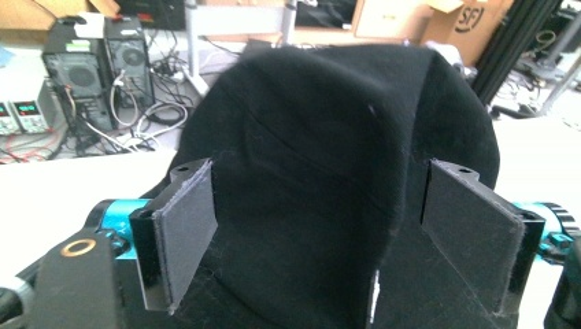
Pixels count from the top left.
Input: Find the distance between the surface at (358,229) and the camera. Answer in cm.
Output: 14.5cm
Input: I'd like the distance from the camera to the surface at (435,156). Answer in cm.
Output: 17.7cm
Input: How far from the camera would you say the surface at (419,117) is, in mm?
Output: 162mm
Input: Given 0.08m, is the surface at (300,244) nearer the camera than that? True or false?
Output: false
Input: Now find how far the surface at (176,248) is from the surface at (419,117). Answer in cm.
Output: 14.1cm
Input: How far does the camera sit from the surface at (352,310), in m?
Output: 0.147m
